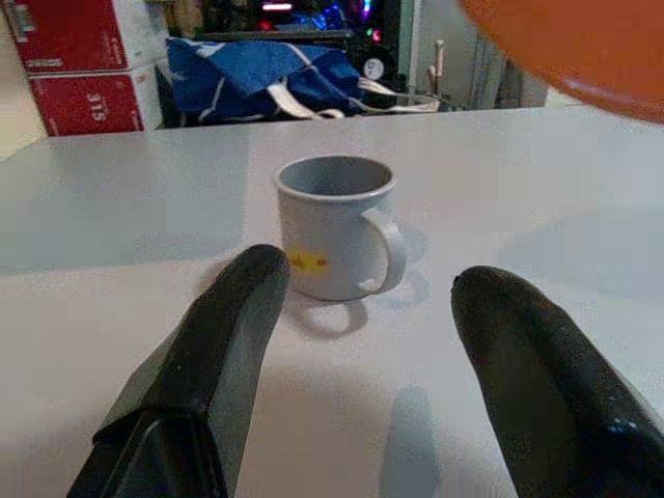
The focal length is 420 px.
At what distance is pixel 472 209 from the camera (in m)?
0.415

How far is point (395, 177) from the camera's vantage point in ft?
0.891

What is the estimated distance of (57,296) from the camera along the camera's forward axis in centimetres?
30.6

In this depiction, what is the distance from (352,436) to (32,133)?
0.721 meters

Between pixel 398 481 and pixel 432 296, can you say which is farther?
pixel 432 296

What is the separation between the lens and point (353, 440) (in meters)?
0.200

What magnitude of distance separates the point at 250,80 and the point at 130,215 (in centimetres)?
45.5

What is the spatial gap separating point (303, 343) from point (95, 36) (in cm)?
64.4

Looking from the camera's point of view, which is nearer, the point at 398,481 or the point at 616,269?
the point at 398,481

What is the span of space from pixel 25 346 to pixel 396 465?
23.3cm

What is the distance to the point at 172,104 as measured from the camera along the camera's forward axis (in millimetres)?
870

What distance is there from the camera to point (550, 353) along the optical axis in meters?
0.067

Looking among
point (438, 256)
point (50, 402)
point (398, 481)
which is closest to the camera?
point (398, 481)

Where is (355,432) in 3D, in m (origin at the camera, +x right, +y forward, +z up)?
(0.010, 0.204, -0.089)

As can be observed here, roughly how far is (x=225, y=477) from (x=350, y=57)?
106.0 cm

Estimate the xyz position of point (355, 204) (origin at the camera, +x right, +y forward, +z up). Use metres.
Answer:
(0.012, 0.249, 0.025)

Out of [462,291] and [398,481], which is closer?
[462,291]

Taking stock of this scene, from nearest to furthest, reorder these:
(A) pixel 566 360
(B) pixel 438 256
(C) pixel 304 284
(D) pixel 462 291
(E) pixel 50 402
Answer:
1. (A) pixel 566 360
2. (D) pixel 462 291
3. (E) pixel 50 402
4. (C) pixel 304 284
5. (B) pixel 438 256

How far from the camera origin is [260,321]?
0.086 metres

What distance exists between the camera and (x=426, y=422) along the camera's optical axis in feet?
0.682

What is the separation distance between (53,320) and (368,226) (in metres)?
0.219

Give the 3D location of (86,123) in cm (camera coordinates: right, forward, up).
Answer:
(-41.4, 70.3, 20.7)

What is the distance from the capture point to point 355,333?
0.870 ft
